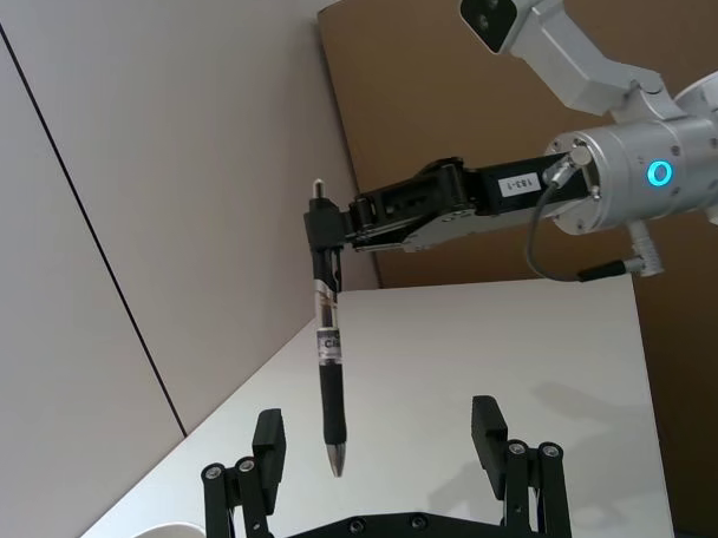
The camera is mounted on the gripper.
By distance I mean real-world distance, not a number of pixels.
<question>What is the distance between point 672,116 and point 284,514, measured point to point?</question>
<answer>About 16.7 in.</answer>
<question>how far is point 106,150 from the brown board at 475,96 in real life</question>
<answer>About 21.9 in.</answer>
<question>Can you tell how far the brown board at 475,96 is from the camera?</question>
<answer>About 30.0 in.</answer>
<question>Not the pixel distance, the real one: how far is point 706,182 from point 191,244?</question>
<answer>About 21.3 in.</answer>
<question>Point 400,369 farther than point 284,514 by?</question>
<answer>About 7.7 in.</answer>
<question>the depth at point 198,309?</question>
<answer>About 24.1 in.</answer>
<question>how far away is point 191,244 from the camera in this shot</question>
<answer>About 23.8 in.</answer>
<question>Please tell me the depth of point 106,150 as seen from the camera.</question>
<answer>About 20.0 in.</answer>
